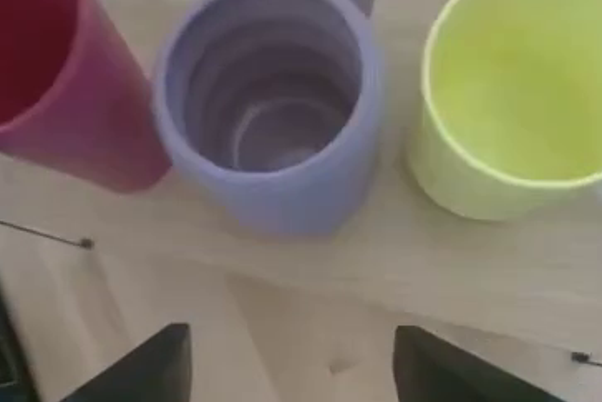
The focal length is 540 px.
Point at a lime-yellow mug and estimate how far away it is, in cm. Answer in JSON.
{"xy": [556, 57], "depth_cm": 21.8}
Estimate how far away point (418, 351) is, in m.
0.09
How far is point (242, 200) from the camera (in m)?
0.21
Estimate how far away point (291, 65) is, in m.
0.24
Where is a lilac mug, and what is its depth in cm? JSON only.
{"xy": [269, 85], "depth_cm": 25.5}
